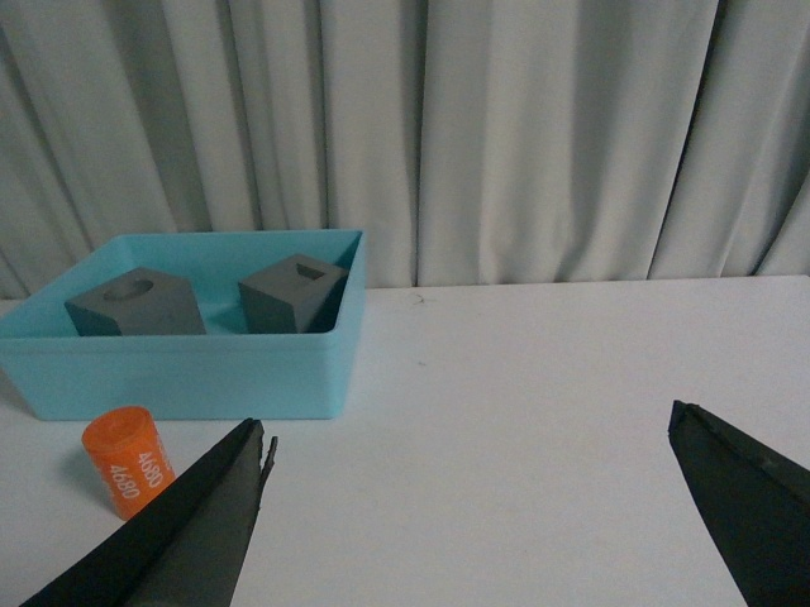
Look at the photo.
Input: To grab the cylinder located at [128, 459], do I steer left or right?
Output: left
Input: How far ahead of the fingertips is the cylinder located at [128, 459], measured along the gripper's pointing direction, in centimetres?
Output: 17.8 cm
Input: Is moving up or moving down in the wrist cam view what aims the gripper at the cylinder located at [128, 459]?
Output: down
